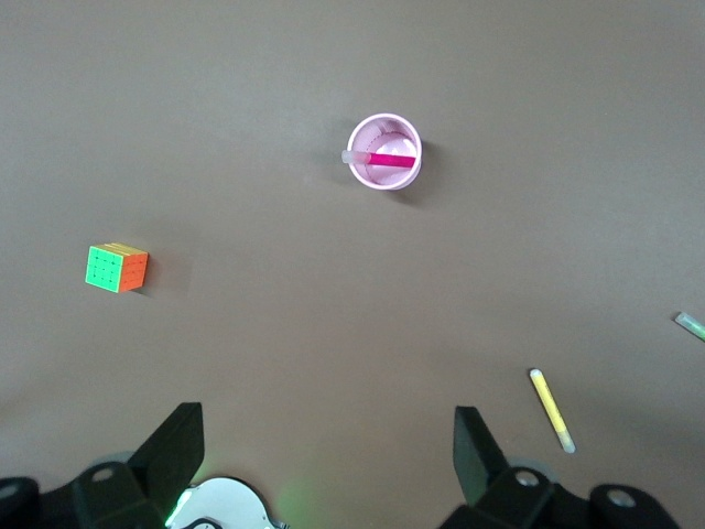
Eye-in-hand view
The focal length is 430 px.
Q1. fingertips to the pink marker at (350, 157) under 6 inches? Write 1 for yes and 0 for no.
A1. 0

